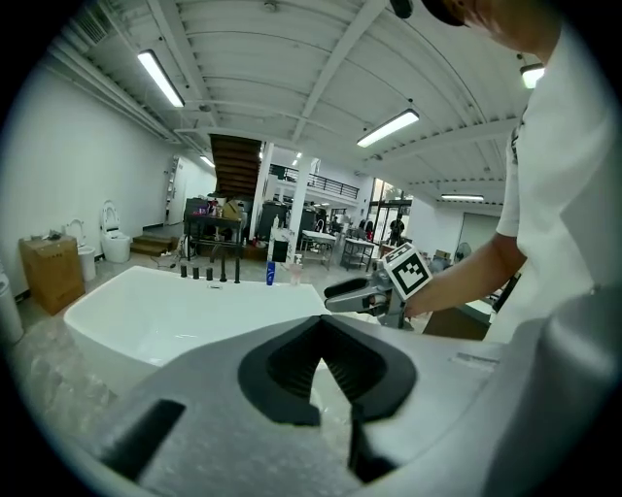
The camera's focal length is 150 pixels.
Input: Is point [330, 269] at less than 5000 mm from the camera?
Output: yes
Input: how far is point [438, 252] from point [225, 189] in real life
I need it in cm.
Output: 798.1
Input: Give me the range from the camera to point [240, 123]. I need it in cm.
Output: 237.8
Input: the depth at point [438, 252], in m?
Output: 4.628
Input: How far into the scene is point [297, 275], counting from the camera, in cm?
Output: 112.1
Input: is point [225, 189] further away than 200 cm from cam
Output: yes
